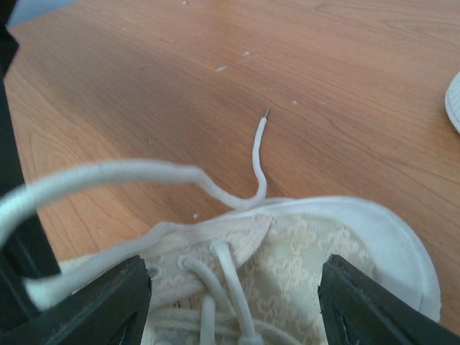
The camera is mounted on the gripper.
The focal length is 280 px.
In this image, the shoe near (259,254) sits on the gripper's right.
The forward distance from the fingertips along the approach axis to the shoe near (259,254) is 3 cm.
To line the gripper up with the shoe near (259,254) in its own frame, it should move 1 cm right and 2 cm down.
